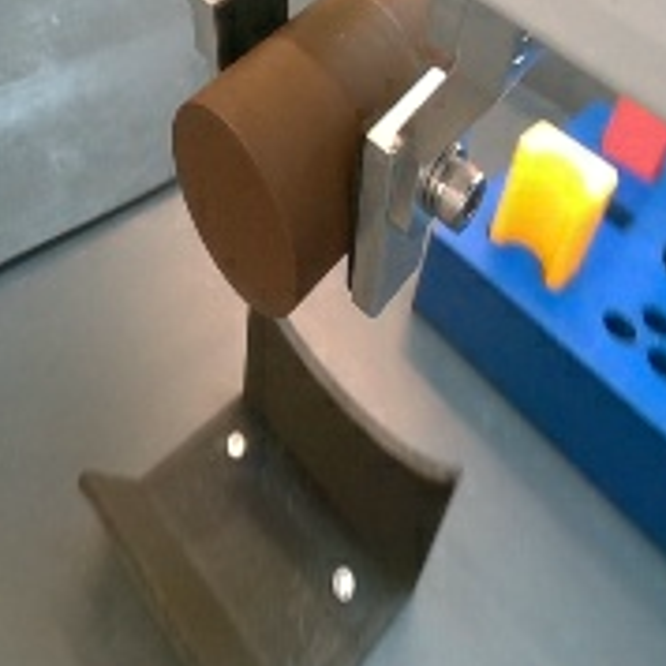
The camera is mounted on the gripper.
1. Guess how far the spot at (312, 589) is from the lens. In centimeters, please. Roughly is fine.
27
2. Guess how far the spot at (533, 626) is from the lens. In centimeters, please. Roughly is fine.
29
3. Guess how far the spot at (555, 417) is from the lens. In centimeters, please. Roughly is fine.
34
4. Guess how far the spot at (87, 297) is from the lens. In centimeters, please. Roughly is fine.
35
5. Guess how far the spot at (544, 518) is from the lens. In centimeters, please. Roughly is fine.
32
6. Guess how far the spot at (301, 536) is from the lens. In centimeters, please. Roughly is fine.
28
